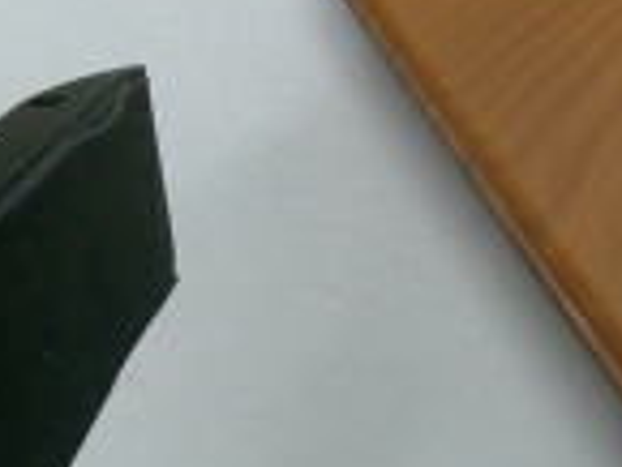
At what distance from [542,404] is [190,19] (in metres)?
0.135

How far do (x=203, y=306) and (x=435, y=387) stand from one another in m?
0.055

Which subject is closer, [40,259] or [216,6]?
[40,259]

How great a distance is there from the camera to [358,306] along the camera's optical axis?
20.1cm

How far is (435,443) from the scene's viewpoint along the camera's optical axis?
0.605ft

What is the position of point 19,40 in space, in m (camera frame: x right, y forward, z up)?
(-0.076, 0.261, 0.052)

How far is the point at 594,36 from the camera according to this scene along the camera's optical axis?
0.674ft

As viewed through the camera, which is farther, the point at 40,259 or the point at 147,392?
the point at 147,392

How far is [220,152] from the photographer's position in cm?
22.7

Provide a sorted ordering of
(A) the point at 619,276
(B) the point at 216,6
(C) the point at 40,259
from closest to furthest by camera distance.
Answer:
(C) the point at 40,259 < (A) the point at 619,276 < (B) the point at 216,6

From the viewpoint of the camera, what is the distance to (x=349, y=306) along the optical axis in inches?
7.93

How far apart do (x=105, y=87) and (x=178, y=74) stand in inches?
5.46

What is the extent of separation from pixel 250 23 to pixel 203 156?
0.126ft

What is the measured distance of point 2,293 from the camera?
0.269 feet

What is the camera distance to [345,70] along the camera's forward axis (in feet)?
0.740

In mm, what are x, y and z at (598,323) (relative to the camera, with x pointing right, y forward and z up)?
(57, 180, -18)

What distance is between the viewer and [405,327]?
19.5 cm

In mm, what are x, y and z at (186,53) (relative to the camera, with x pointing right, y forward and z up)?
(-31, 242, 46)

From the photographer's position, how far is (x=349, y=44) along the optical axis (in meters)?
0.228

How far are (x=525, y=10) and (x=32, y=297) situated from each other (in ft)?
0.522

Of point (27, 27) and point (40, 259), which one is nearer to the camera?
point (40, 259)

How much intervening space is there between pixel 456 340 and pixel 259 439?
44 millimetres

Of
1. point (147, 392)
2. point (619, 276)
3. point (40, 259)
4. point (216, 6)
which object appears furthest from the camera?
point (216, 6)
